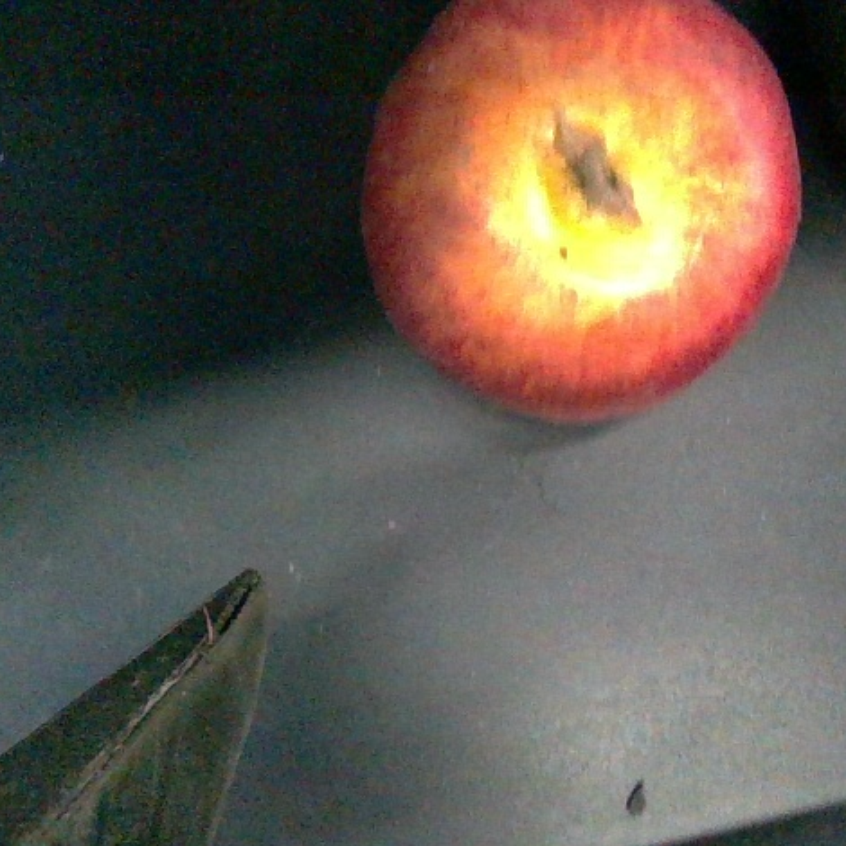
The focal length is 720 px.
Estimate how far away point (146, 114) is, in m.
0.165
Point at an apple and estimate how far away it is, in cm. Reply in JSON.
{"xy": [584, 180], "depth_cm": 10.0}
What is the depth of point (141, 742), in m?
0.069
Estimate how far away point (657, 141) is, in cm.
10.0
